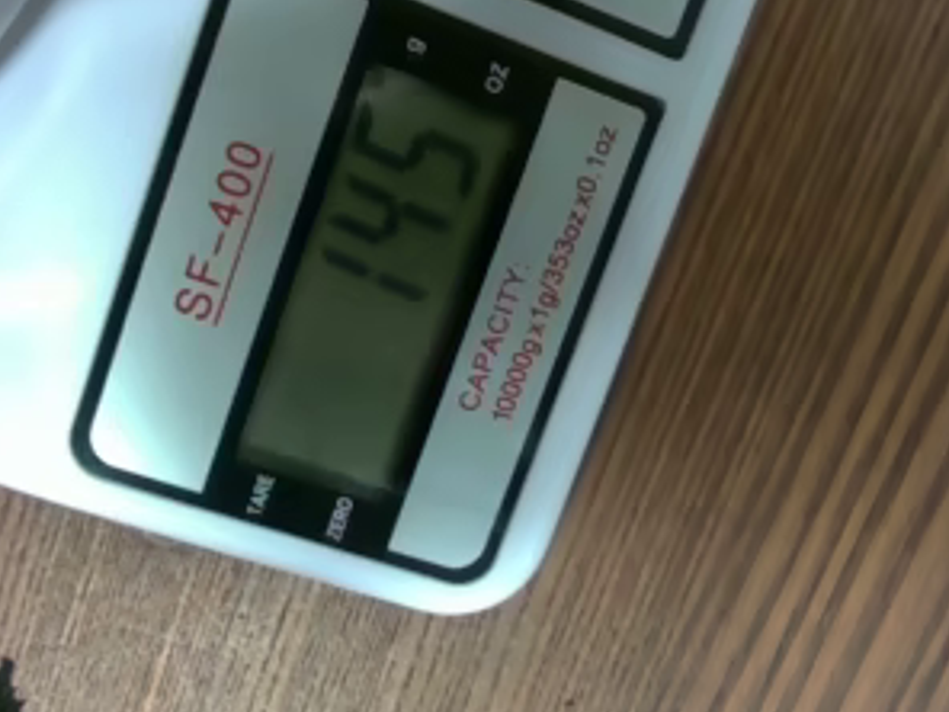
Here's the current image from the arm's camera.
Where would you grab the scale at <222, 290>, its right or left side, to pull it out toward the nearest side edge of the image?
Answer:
Left
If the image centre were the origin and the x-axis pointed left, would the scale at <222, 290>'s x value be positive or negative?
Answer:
Positive
